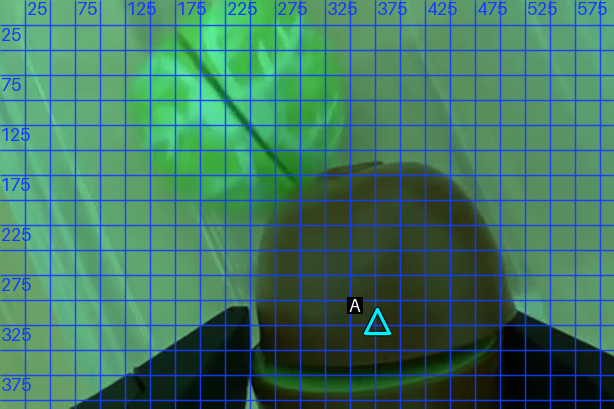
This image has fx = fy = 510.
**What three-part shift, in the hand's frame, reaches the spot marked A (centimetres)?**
Expressed in the hand's own frame, the displacement to the spot marked A is 0.2 cm left, 1.5 cm up and 2.2 cm back.

